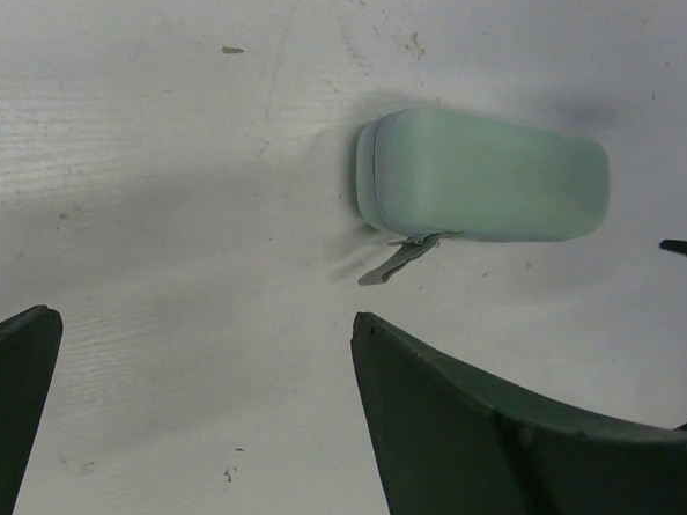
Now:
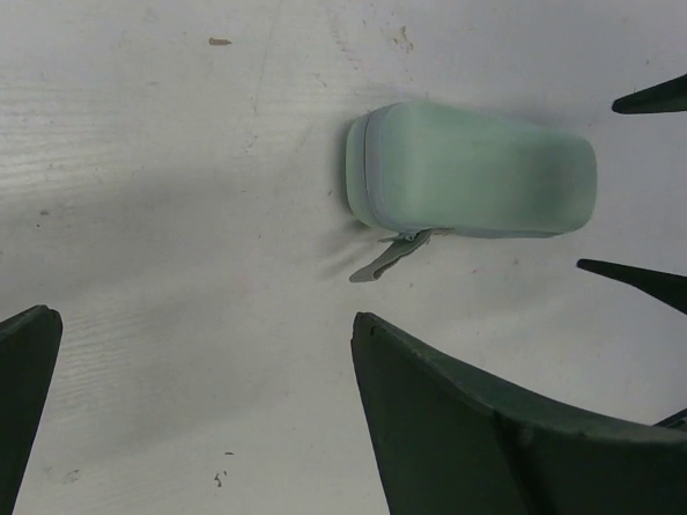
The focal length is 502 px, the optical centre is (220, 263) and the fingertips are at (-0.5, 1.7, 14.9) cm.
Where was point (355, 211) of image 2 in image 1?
[365, 215]
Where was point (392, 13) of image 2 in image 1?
[404, 19]
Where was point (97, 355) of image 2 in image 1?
[112, 353]
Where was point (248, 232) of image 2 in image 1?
[259, 235]
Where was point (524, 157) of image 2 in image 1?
[534, 162]
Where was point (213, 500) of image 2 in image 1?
[223, 495]
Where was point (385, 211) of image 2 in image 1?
[393, 215]
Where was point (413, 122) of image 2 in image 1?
[422, 128]
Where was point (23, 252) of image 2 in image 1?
[42, 254]
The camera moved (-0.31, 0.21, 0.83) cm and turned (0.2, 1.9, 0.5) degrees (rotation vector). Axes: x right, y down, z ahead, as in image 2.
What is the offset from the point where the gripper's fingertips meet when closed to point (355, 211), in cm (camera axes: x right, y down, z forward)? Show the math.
Match in image 1: (365, 215)
Lens distortion: small
Without the rotation = (365, 215) rotated by (-0.2, -1.9, -0.5) degrees = (347, 216)
Disparity in x = 347 - 355 = -8 px, too small to triangulate
Estimated depth: about 28.4 cm
Right of the camera = (x - centre x) * depth / focal length = (355 - 220) * 28.4 / 502 = 7.6 cm
Down from the camera = (y - centre y) * depth / focal length = (211 - 263) * 28.4 / 502 = -2.9 cm
Offset = (right, down, depth) - fingertips = (7.6, -2.9, 28.4) - (-0.5, 1.7, 14.9) = (8.1, -4.6, 13.5) cm
Between the fingers? no
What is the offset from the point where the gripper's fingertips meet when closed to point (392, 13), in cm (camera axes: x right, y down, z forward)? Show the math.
Match in image 1: (404, 19)
Lens distortion: small
Without the rotation = (404, 19) rotated by (-0.2, -1.9, -0.5) degrees = (383, 22)
Disparity in x = 383 - 392 = -9 px, too small to triangulate
Estimated depth: about 30.2 cm
Right of the camera: about 10.5 cm
Down from the camera: about -15.2 cm
Offset = (right, down, depth) - fingertips = (10.5, -15.2, 30.2) - (-0.5, 1.7, 14.9) = (11.0, -16.9, 15.3) cm
Between the fingers? no
